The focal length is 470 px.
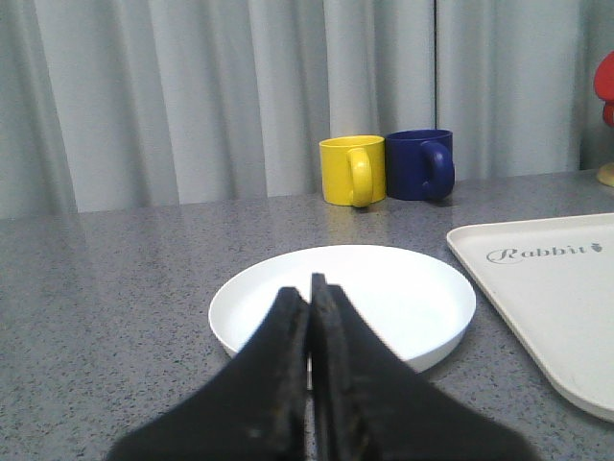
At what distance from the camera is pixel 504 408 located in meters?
0.24

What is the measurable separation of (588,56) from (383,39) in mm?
280

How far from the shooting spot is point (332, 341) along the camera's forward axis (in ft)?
0.30

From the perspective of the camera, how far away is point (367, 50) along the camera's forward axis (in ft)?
2.19

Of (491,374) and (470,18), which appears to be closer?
(491,374)

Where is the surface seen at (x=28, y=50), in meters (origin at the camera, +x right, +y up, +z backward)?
(-0.401, 0.227, -0.680)

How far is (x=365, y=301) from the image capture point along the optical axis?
0.36 metres

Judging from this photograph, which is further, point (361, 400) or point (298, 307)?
point (298, 307)

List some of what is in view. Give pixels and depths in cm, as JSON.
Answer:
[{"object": "round shallow white plate", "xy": [393, 299], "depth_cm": 36.1}]

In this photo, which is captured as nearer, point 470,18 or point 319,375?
point 319,375

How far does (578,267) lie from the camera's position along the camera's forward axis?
381 mm

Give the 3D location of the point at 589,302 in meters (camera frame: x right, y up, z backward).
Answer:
(0.196, -0.065, -0.330)

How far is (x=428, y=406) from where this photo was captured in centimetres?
6.7

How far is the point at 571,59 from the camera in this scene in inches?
25.12

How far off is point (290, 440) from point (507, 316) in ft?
0.90

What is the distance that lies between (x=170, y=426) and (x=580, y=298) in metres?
0.35

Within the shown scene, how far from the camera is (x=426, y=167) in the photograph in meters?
0.60

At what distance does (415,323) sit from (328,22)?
18.49 inches
